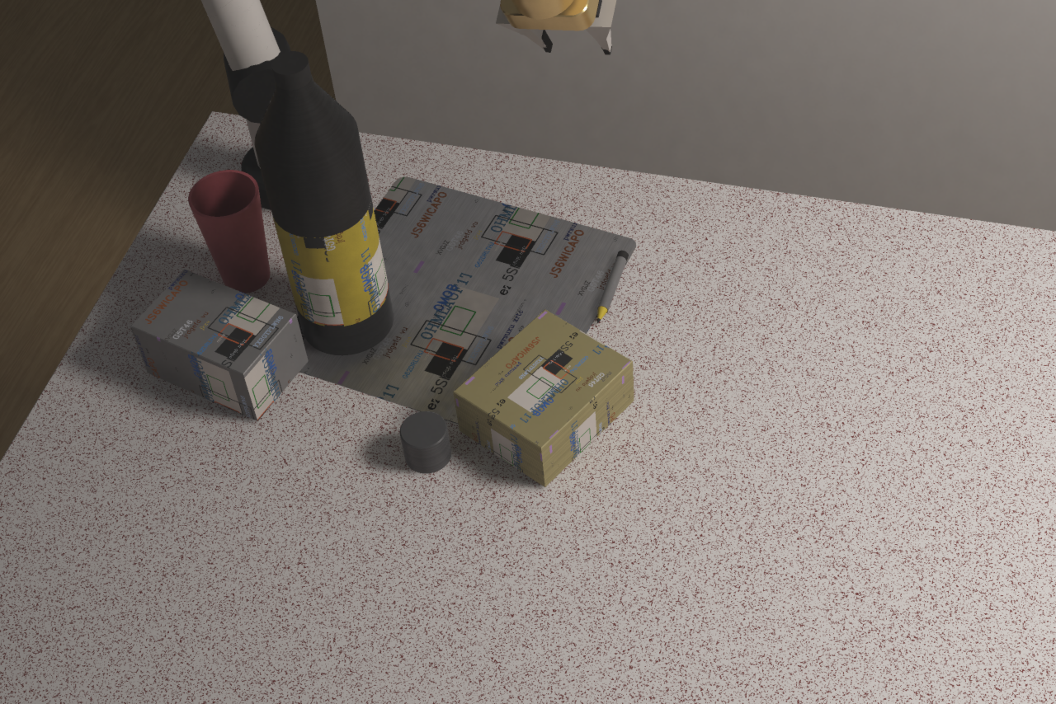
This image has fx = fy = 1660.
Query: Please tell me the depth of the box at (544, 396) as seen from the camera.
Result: 1.42 m
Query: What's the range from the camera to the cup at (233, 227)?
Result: 1.53 m
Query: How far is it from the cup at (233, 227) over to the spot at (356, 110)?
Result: 0.67 m
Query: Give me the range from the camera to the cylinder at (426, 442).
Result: 1.43 m
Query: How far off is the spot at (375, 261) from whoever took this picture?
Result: 1.49 m
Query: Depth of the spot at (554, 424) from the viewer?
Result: 1.40 m
